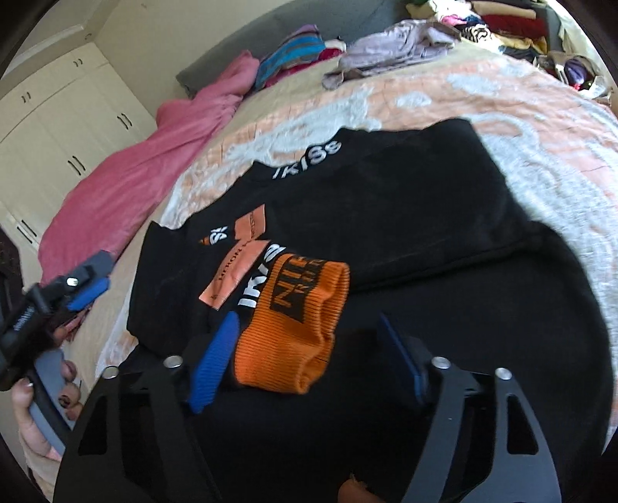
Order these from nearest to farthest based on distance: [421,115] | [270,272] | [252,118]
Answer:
[270,272] < [421,115] < [252,118]

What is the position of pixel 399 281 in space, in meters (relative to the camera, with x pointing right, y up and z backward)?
(0.055, -0.016, -0.133)

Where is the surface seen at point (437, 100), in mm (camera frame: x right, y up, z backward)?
(198, 232, -264)

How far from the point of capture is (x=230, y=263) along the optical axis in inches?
7.47

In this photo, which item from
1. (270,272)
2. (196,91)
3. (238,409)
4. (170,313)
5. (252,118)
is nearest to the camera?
(238,409)

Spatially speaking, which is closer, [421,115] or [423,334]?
[423,334]

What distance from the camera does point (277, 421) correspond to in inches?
4.05

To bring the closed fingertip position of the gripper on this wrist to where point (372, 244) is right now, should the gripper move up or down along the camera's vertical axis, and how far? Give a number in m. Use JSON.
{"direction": "up", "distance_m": 0.043}

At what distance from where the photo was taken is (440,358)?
7.1 centimetres

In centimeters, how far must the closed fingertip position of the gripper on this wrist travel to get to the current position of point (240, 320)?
4.9

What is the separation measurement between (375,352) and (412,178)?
0.455ft

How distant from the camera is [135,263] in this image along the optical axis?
425 mm

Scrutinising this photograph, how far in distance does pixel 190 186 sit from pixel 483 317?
1.959 feet

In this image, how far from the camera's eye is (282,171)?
0.924 ft

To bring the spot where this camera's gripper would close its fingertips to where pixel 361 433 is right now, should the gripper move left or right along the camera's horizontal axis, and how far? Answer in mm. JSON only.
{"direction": "right", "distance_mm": 24}

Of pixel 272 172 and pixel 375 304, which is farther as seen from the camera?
pixel 272 172

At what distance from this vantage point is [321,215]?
201 millimetres

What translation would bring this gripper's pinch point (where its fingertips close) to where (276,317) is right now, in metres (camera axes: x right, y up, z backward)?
(-0.019, -0.001, -0.007)

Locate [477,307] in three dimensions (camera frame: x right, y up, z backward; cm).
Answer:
(8.9, -2.8, -9.8)

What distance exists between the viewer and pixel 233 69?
132.8 centimetres

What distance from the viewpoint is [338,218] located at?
0.620ft

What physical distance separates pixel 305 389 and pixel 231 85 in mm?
1675

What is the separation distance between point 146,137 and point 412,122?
287.6 cm

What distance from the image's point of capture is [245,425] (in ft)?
0.352

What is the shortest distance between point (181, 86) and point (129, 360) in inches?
104.60

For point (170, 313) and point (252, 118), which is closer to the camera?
point (170, 313)

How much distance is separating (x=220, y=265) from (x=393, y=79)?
52.0cm
